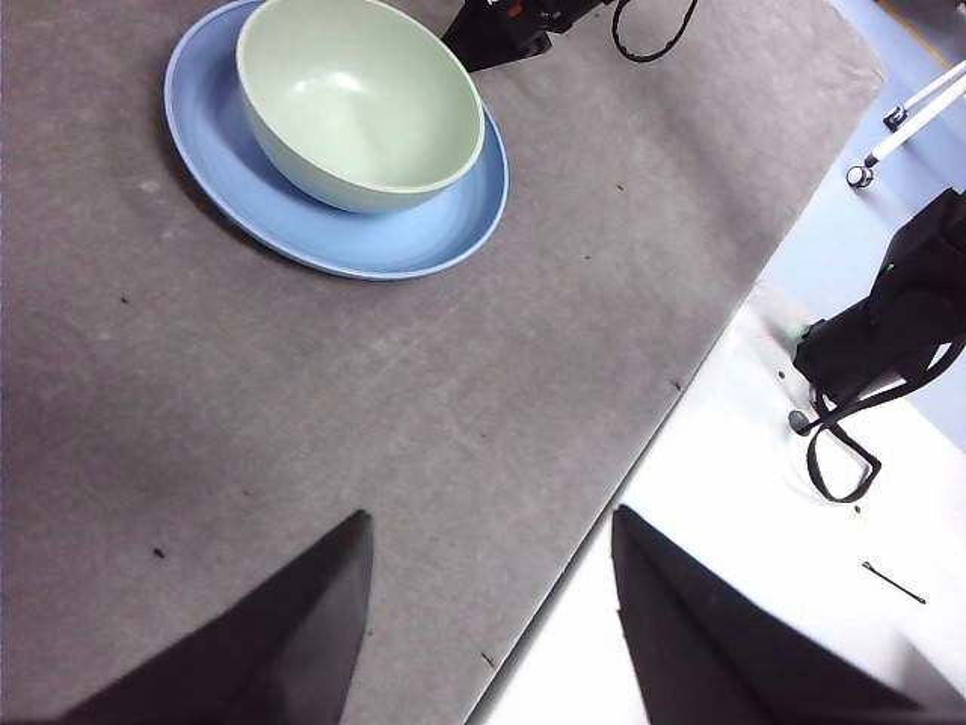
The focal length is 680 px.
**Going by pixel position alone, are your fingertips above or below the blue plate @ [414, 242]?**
below

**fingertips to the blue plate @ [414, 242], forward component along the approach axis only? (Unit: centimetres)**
31.0 centimetres

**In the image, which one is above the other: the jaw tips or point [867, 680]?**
the jaw tips

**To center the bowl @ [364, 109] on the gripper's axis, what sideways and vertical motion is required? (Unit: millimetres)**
left by 85 millimetres, up by 69 millimetres

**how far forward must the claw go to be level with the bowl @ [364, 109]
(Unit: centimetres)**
36.9 centimetres

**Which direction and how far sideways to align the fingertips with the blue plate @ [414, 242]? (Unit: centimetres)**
left by 5.0 centimetres

